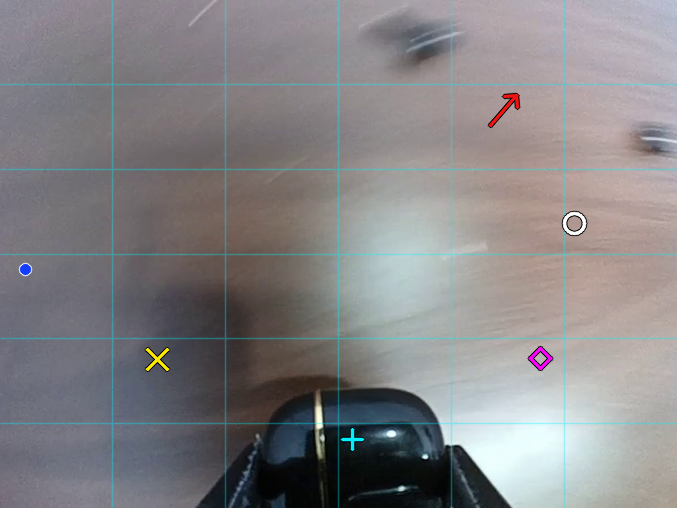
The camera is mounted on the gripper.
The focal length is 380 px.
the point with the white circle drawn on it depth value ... 14.2 cm
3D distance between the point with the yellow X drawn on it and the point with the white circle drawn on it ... 17.4 cm
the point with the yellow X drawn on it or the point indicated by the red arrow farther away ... the point indicated by the red arrow
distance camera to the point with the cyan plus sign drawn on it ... 7.3 cm
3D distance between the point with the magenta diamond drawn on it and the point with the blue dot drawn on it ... 21.1 cm
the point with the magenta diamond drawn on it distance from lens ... 13.3 cm
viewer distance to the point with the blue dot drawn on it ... 12.1 cm
